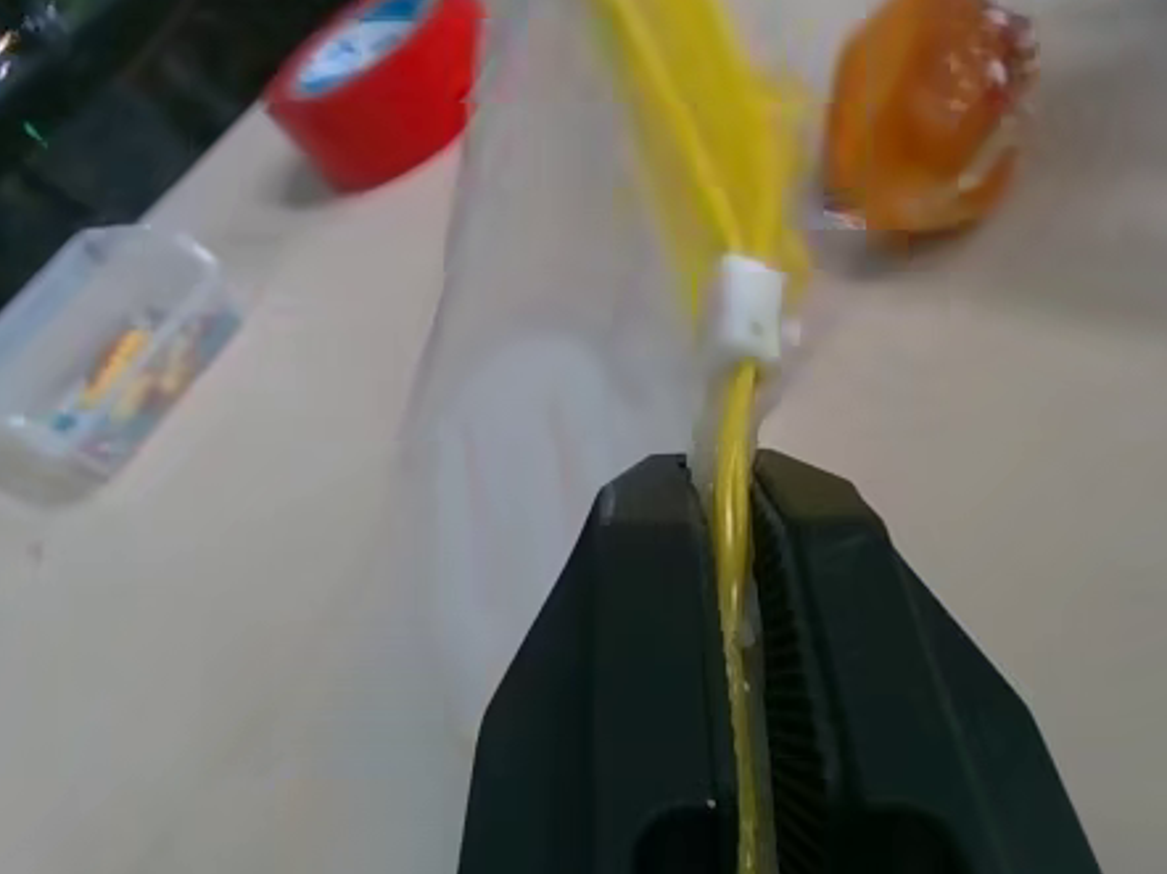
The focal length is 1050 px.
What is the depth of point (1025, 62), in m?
0.233
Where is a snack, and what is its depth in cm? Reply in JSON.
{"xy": [930, 104], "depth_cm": 22.5}
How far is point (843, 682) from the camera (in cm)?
6.5
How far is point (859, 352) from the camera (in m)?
0.231
